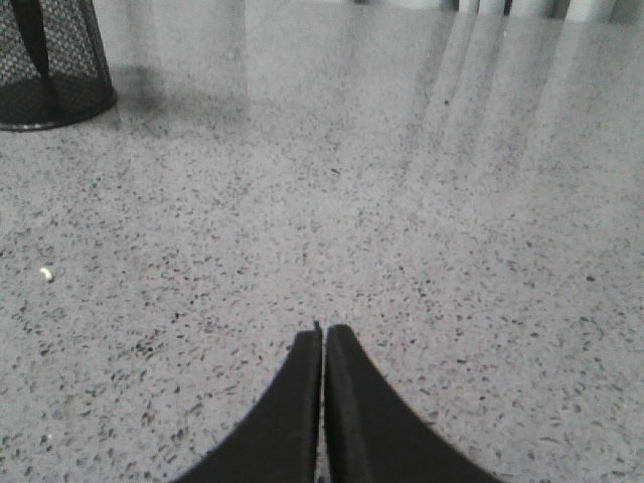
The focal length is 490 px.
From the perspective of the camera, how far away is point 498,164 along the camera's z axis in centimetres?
27.1

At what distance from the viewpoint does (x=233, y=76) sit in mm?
363

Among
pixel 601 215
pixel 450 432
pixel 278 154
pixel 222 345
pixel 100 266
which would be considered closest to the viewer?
pixel 450 432

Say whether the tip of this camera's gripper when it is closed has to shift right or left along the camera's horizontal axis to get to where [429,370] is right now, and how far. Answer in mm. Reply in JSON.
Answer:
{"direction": "right", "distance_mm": 33}

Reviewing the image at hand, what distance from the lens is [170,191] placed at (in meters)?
0.239

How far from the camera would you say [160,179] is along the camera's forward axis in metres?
0.247

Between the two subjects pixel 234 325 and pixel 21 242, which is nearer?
pixel 234 325

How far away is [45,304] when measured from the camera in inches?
6.95

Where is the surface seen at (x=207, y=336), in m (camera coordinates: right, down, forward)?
(-0.040, 0.036, 0.168)

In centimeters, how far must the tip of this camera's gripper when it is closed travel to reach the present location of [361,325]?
5.9

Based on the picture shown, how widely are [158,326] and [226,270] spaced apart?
0.117ft

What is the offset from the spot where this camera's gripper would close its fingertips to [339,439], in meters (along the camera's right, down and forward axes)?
(0.002, 0.004, -0.032)

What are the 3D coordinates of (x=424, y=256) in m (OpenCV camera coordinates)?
(0.041, 0.010, 0.207)

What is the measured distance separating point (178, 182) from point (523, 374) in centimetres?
17.7

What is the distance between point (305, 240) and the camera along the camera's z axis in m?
0.212

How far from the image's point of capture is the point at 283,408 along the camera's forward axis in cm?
8.0

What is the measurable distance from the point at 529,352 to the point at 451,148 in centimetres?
14.6

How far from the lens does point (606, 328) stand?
17.8 centimetres

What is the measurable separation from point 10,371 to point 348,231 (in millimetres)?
133

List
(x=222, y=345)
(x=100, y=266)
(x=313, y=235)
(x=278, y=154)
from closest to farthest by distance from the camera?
(x=222, y=345) → (x=100, y=266) → (x=313, y=235) → (x=278, y=154)

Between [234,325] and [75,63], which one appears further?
[75,63]

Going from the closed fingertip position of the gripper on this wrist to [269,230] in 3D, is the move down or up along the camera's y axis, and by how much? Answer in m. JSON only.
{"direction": "up", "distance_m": 0.032}

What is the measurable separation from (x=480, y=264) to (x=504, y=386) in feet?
0.196

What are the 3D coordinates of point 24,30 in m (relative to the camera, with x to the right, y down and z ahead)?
(-0.159, -0.106, 0.261)

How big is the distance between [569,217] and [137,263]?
193mm

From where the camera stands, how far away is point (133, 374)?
15.5cm

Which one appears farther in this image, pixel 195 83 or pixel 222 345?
pixel 195 83
